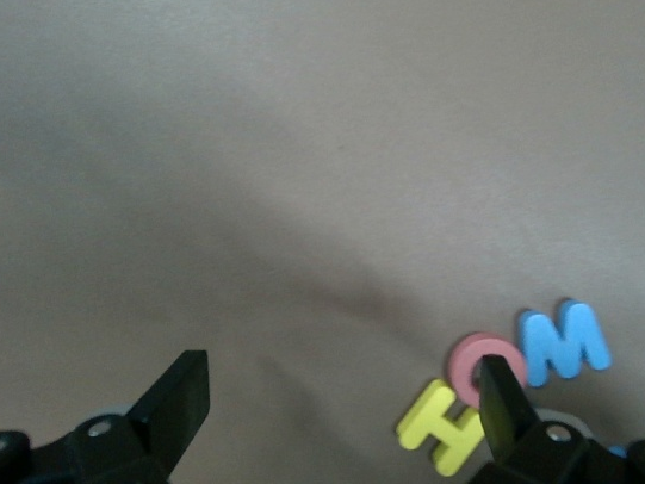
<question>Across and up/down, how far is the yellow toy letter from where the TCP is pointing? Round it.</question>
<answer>right 0.05 metres, then down 0.04 metres</answer>
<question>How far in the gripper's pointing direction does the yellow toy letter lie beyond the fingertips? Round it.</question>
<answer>0.03 metres</answer>
